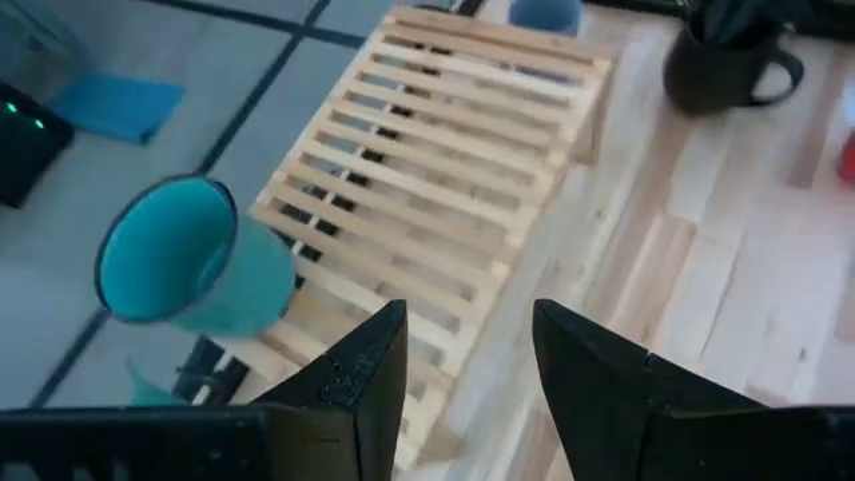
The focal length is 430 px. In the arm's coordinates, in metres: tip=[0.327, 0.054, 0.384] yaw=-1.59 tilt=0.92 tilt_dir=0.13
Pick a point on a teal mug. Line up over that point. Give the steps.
Teal mug: at (194, 255)
Spot straight below the gripper: (517, 466)
Gap right in the picture ≈ -0.230 m
Gap up in the picture ≈ 0.129 m
Picture right, in the arm's axes = (cos(yaw), sin(yaw)) = (cos(-1.59), sin(-1.59)) = (-0.019, -1.000)
Picture up, in the arm's axes = (-sin(yaw), cos(yaw)) = (1.000, -0.019)
Move = gap right × picture right + gap up × picture up = -0.230 × (-0.019, -1.000) + 0.129 × (1.000, -0.019) = (0.133, 0.228) m
Target = tip + move = (0.327, 0.054) + (0.133, 0.228) = (0.460, 0.282) m
Distance to move = √(0.133² + 0.228²) = 0.264 m
Lined up to begin with (within 0.02 m)? 0.264 ≥ 0.02, so no
